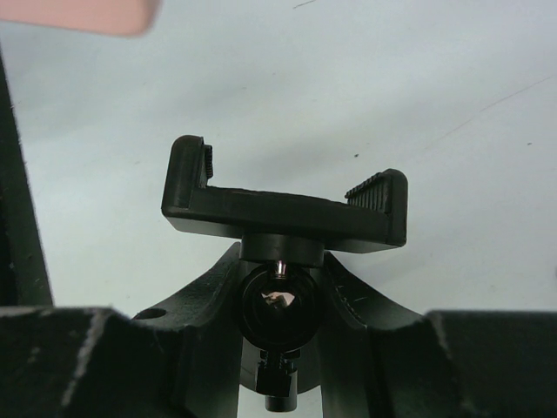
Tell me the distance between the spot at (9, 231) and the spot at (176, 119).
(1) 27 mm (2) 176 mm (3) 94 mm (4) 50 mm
(2)
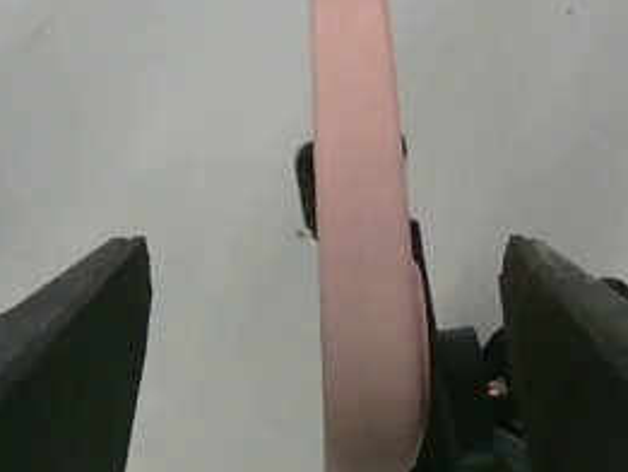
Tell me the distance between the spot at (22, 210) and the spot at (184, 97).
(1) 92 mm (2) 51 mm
(1)
